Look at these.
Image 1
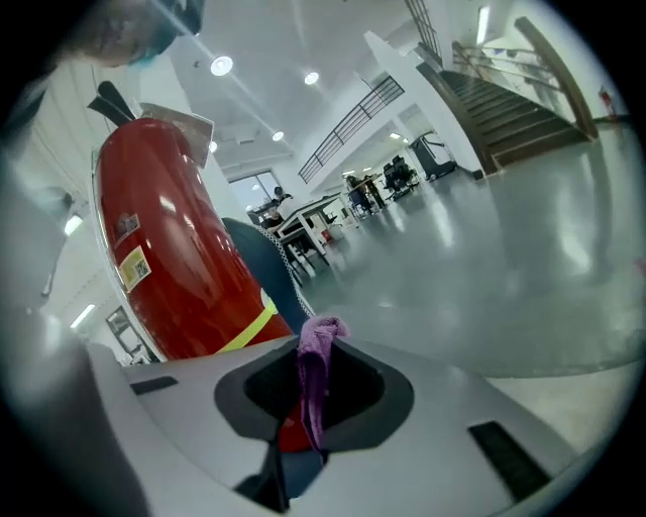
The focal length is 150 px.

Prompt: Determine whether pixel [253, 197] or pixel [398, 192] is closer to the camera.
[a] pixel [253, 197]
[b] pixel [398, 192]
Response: [b] pixel [398, 192]

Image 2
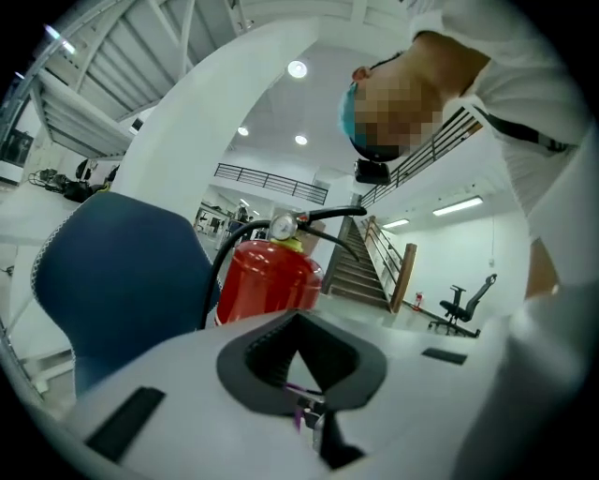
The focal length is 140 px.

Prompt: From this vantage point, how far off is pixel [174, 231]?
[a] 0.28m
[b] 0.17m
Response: [a] 0.28m

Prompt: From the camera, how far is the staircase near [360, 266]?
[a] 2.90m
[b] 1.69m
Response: [a] 2.90m

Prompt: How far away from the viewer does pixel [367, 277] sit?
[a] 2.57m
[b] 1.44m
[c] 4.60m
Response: [a] 2.57m

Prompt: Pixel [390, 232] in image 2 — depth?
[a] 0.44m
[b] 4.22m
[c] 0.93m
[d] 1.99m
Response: [b] 4.22m

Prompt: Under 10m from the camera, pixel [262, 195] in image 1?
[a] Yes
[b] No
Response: [a] Yes

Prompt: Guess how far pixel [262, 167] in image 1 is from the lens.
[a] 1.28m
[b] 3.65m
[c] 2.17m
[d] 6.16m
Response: [d] 6.16m

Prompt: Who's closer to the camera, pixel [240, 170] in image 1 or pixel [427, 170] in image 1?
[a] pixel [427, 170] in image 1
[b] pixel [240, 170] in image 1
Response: [a] pixel [427, 170] in image 1

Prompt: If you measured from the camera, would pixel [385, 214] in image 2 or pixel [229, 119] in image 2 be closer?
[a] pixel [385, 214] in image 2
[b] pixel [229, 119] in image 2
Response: [b] pixel [229, 119] in image 2

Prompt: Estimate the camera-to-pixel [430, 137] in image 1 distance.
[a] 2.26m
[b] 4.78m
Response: [a] 2.26m

